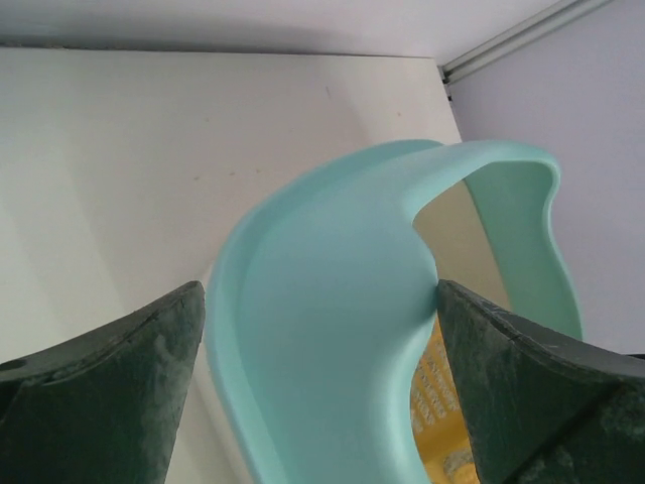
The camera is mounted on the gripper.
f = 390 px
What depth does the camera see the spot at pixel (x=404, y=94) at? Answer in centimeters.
~52.8 cm

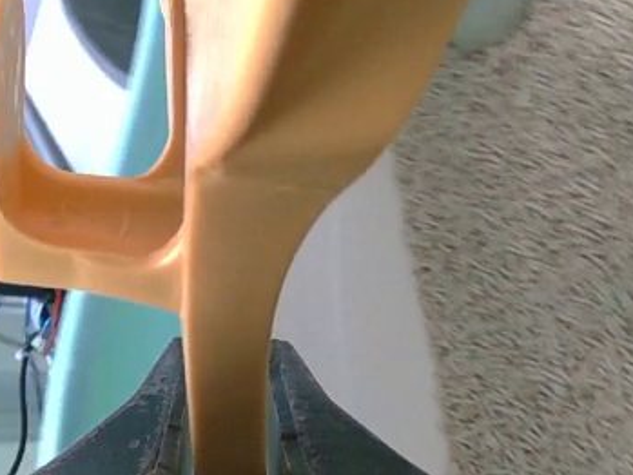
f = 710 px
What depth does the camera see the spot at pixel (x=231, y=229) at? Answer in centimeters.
~8.1 cm

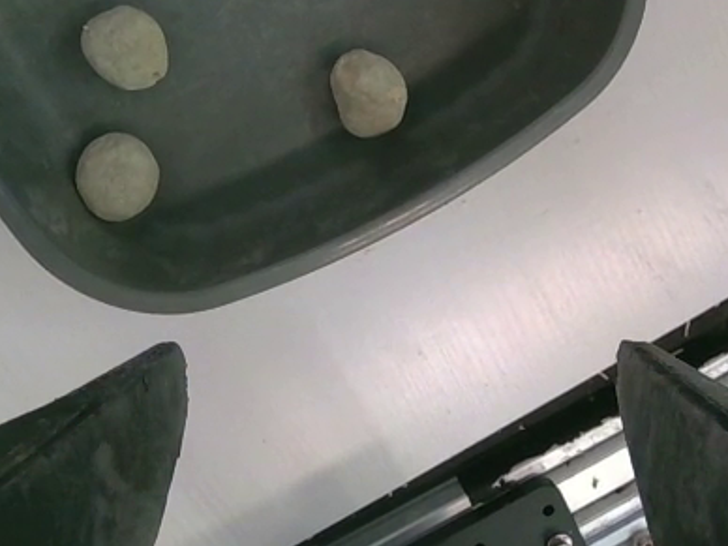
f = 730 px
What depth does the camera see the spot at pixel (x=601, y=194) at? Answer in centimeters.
~34.7 cm

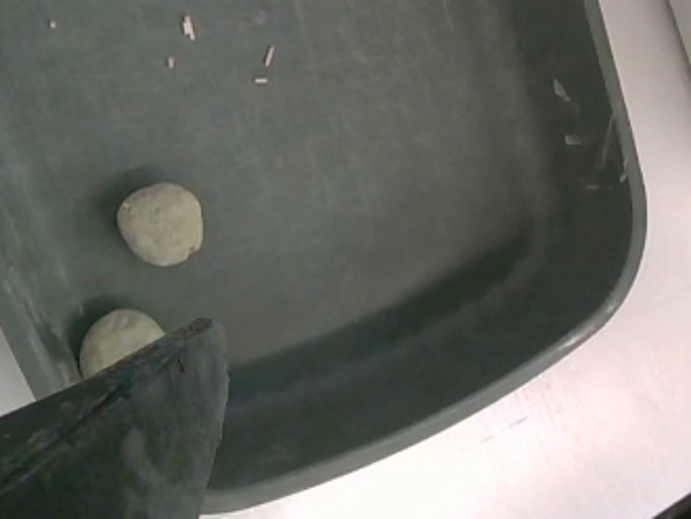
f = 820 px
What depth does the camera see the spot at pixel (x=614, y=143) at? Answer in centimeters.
~34.9 cm

